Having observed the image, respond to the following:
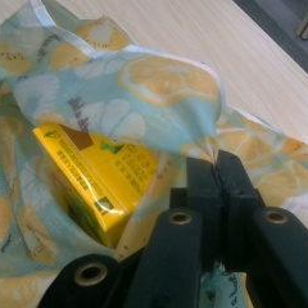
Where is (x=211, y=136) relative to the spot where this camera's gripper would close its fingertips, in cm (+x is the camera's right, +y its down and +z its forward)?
(0.1, -1.3, -0.3)

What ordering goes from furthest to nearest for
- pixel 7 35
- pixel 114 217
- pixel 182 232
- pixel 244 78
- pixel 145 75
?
pixel 244 78, pixel 7 35, pixel 145 75, pixel 114 217, pixel 182 232

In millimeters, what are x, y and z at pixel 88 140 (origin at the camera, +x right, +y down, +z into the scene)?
(-30, -6, 133)

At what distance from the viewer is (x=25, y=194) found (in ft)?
0.607

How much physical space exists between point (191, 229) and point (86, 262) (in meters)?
0.024

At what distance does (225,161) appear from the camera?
0.100 meters

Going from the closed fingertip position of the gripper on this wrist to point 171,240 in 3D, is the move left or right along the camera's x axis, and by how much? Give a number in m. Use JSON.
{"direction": "left", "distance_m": 0.017}

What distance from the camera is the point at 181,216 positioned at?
72 mm

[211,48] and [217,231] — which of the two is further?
[211,48]

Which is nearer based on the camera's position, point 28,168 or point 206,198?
point 206,198

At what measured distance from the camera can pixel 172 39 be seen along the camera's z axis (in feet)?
1.164

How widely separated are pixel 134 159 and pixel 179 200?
0.047m

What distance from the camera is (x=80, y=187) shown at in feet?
0.392

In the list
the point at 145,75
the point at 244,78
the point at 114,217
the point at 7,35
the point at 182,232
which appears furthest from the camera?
the point at 244,78

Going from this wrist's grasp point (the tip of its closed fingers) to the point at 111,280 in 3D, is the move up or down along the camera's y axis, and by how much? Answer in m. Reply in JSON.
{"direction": "down", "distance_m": 0.019}

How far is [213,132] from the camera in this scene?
0.359 ft

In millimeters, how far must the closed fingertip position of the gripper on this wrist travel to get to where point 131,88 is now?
51

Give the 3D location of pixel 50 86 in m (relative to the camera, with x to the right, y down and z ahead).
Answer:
(-0.056, -0.037, 0.159)

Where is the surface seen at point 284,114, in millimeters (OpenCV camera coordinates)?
(151, -45, 308)

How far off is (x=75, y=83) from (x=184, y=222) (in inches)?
4.30

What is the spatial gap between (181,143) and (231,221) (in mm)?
41

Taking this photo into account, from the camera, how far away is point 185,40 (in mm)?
356

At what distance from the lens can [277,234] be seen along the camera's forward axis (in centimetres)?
6.1

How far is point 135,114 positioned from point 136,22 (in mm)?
291

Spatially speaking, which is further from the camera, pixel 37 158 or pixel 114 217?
pixel 37 158

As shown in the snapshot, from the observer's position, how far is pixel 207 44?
0.357m

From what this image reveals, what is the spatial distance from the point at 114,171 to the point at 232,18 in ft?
1.185
